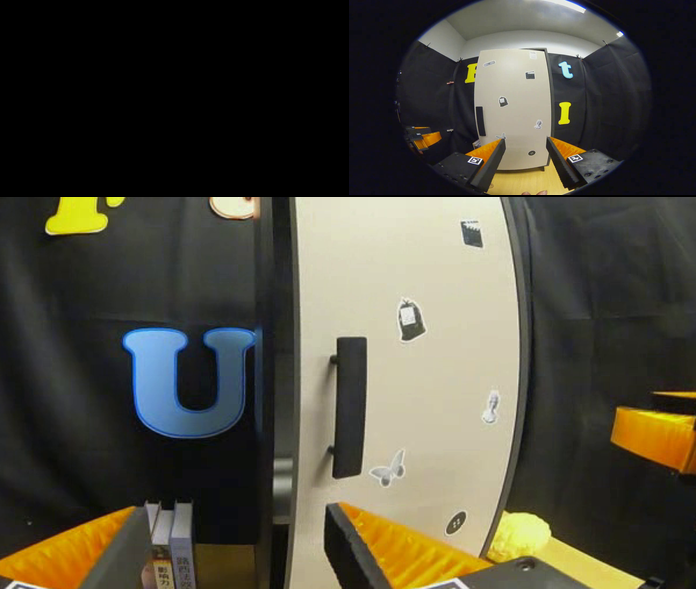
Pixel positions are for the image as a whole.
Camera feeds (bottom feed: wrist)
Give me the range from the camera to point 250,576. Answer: Approximately 741 mm
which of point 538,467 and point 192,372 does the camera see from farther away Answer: Point 538,467
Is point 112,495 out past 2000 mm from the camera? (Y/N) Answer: N
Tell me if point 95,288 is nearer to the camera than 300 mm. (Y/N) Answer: N
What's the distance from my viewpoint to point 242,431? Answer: Approximately 862 mm
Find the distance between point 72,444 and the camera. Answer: Approximately 713 mm
